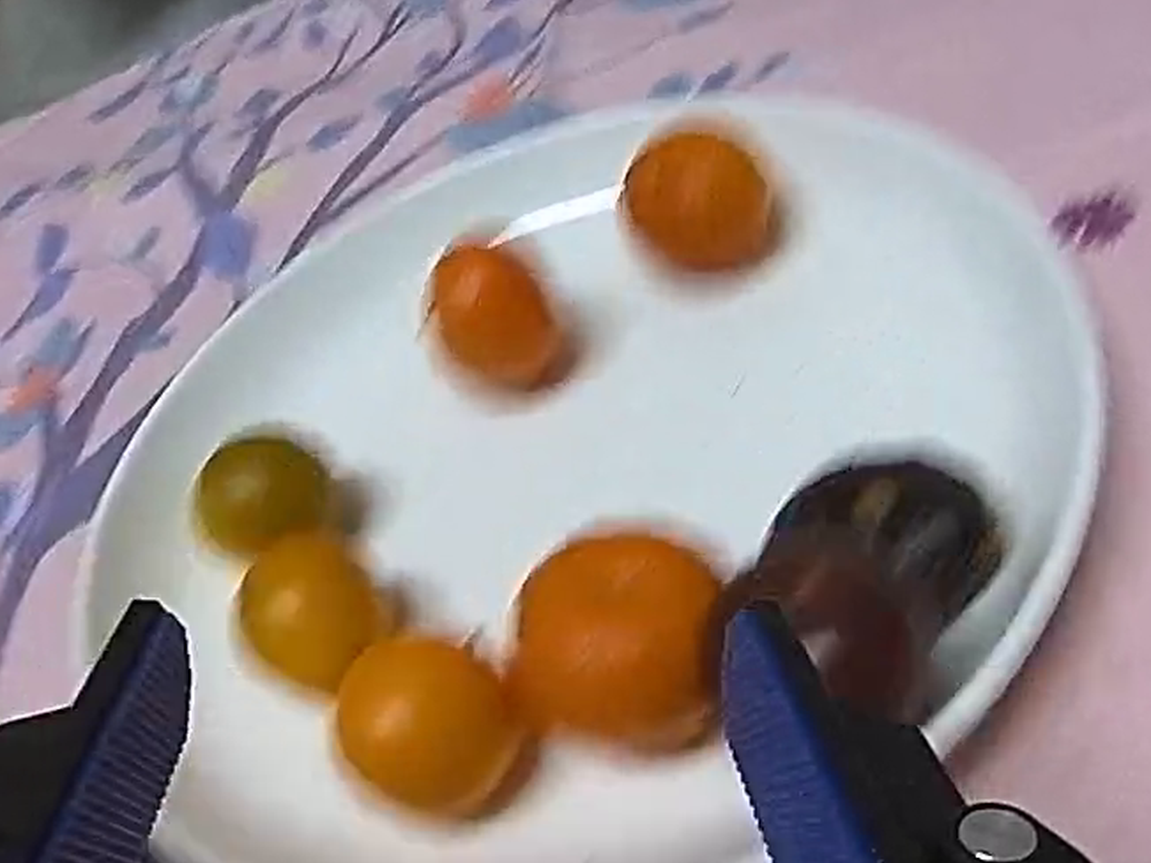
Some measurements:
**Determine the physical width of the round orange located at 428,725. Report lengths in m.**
That'd be about 0.037 m.

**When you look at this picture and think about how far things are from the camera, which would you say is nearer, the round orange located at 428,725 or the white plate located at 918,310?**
The round orange is nearer.

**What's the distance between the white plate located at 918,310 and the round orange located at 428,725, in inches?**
I'd say 6.1 in.

